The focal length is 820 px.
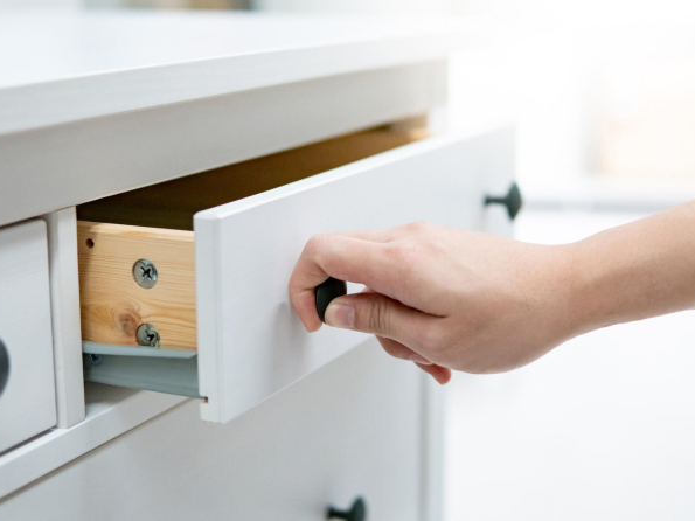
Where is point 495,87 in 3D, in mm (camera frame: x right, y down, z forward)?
(366, -427, 2015)

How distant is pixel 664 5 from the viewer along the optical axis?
1.99 meters

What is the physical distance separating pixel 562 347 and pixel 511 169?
138 centimetres

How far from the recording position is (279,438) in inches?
21.7

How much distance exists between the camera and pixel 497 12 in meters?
1.98

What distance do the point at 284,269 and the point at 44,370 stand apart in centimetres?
12

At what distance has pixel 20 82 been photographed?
0.31 meters

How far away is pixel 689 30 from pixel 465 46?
1.49 m

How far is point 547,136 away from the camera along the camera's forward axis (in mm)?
2065

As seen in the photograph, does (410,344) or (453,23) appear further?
(453,23)

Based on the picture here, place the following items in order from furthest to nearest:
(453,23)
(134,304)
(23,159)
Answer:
(453,23)
(134,304)
(23,159)

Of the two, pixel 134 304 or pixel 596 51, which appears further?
pixel 596 51

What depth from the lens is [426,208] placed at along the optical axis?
54 centimetres

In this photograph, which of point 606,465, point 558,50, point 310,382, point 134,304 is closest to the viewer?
point 134,304

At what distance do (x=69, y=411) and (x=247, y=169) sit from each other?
283mm

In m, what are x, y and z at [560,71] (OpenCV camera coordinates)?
(0.53, -0.47, 2.02)

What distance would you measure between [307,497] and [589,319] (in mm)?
258

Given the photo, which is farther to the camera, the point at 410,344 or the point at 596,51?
the point at 596,51

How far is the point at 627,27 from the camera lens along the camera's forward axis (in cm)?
202

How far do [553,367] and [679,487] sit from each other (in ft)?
1.48

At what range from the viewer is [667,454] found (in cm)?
161

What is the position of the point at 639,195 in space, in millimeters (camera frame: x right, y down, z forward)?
(737, -164, 2062)

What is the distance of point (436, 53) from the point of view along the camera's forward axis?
2.28ft
